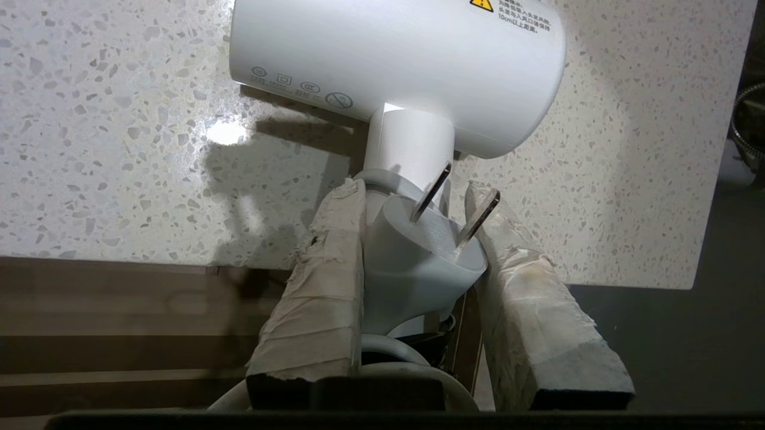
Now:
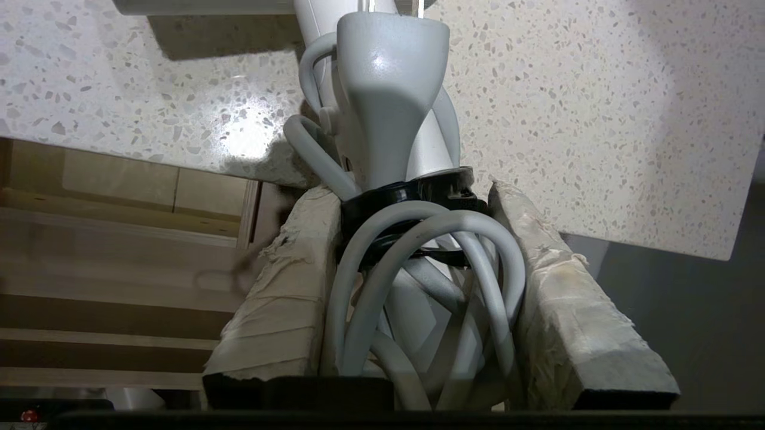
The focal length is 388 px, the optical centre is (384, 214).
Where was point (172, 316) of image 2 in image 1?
[146, 345]
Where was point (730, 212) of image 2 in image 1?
[690, 243]
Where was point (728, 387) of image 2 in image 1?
[702, 373]
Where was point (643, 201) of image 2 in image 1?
[603, 241]
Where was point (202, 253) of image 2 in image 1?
[174, 278]
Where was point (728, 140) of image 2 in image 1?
[685, 171]
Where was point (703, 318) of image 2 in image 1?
[677, 306]
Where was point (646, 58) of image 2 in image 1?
[600, 97]
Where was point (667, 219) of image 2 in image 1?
[629, 256]
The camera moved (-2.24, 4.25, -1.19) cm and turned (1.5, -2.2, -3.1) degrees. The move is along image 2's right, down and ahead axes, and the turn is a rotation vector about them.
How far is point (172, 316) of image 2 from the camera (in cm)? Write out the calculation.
Match in image 1: (146, 345)
Lens distortion: small
Without the rotation = (146, 345) rotated by (-1.5, 2.2, 3.1) degrees = (157, 341)
Parallax in y = 341 - 316 = 25 px
Pixels from centre = 341 - 214 = 127 px
Depth = (focal length * move down - pixels from centre * move ahead) / parallax = (388 * 4.25 - 127 * (-1.19)) / 25 = (1649 - (-151.13)) / 25 = 1800.13 / 25 = 72.0 cm
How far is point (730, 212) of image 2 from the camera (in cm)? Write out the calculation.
Match in image 1: (690, 243)
Lens distortion: small
Without the rotation = (690, 243) rotated by (-1.5, 2.2, 3.1) degrees = (713, 272)
Parallax in y = 272 - 212 = 60 px
Pixels from centre = 272 - 214 = 58 px
Depth = (focal length * move down - pixels from centre * move ahead) / parallax = (388 * 4.25 - 58 * (-1.19)) / 60 = (1649 - (-69.02)) / 60 = 1718.02 / 60 = 28.6 cm
